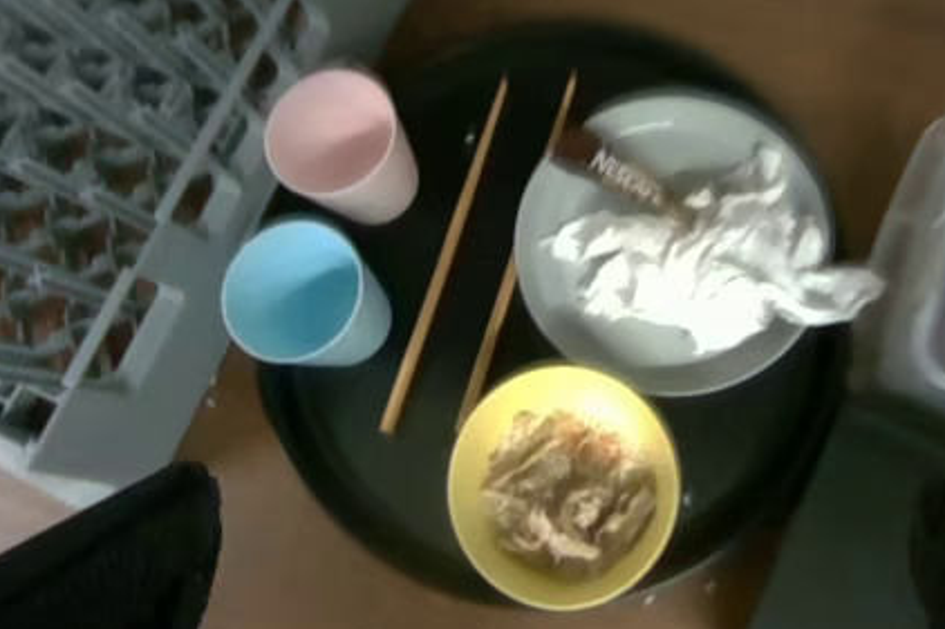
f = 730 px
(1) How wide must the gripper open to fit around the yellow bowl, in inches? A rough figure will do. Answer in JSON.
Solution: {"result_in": 5}
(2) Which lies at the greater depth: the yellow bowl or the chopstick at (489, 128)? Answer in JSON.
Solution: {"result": "chopstick"}
